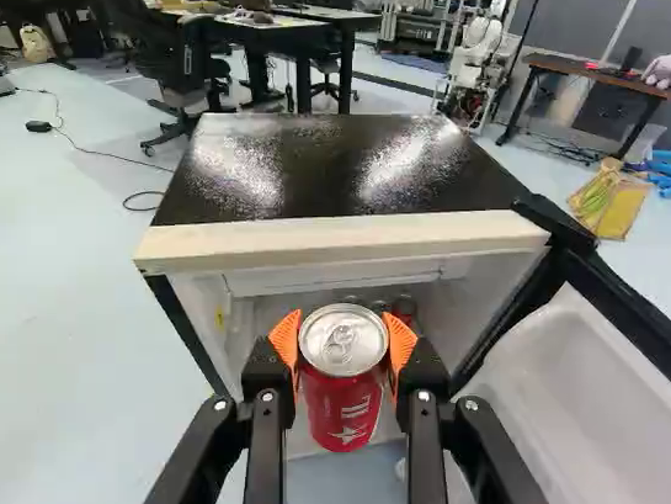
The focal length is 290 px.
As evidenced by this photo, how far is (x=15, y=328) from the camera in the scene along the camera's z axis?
1086 mm

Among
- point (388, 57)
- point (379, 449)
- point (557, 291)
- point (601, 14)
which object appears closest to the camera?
point (557, 291)

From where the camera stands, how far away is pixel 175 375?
978mm

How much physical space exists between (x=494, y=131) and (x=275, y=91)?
2.33 metres

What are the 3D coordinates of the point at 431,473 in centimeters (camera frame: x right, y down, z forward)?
(3.1, 7.3, 8.9)

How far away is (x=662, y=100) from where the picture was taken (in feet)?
6.59

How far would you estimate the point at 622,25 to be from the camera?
2194 mm

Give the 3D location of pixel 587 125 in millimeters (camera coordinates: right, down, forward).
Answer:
(2208, -1106, 2569)

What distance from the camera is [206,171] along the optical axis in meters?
0.40

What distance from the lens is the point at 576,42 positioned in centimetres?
238.5

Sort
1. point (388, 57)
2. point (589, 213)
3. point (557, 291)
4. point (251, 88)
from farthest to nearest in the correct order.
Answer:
point (388, 57)
point (251, 88)
point (589, 213)
point (557, 291)

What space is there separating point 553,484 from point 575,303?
0.21 meters

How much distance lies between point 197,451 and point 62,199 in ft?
7.43

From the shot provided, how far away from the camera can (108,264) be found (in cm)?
136.1

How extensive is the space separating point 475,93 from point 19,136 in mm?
3696

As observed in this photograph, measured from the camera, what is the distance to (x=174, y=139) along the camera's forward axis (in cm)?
242.2

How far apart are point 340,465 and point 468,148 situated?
860 millimetres

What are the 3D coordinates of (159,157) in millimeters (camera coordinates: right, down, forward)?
(-1253, -668, 2187)

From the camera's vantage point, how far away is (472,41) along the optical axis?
2406 millimetres

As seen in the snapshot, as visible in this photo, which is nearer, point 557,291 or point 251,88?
point 557,291

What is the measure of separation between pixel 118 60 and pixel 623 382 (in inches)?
229.74

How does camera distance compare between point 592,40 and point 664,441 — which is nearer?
point 664,441

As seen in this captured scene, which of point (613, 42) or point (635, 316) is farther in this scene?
point (613, 42)
